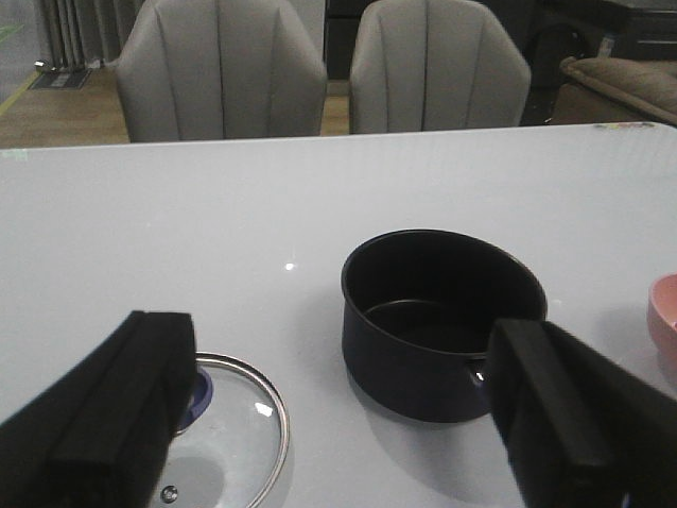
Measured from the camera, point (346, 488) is 38.2 cm away.
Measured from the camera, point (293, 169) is 80.6 cm away.
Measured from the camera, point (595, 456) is 7.5 cm away.
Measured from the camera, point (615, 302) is 56.5 cm away.
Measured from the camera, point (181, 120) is 127.6 cm away.
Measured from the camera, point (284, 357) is 48.0 cm away.
